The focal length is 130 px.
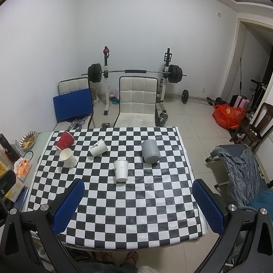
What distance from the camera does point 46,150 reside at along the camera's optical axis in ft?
2.22

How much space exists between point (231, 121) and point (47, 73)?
2.72m

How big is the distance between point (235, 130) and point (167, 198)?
2237 mm

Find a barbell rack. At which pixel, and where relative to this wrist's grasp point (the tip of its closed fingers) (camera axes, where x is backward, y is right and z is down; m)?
(135,71), offset (-1.735, -0.026, -1.058)

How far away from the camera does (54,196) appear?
0.49 m

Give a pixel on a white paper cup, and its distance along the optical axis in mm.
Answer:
[121,173], 553 mm

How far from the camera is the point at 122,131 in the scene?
2.660 ft

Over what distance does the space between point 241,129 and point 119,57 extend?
2425mm

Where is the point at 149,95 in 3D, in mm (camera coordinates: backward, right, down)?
(-1306, 138, -432)

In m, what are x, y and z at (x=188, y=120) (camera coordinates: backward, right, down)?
(-2.094, 0.890, -0.274)

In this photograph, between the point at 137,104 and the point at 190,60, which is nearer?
the point at 137,104

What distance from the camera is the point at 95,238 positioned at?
383mm

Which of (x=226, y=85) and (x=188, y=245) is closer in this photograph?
(x=188, y=245)

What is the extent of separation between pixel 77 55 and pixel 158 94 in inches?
63.38

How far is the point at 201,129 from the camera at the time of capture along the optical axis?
6.421 feet

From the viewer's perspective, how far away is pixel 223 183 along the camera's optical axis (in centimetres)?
120.0

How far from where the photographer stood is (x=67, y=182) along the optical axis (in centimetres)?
55.0

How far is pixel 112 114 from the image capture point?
6.939 ft

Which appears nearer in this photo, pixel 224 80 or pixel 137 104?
pixel 137 104

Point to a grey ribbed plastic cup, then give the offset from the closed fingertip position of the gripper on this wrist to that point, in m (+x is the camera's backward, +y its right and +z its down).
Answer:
(150, 151), offset (-0.497, 0.067, 0.030)
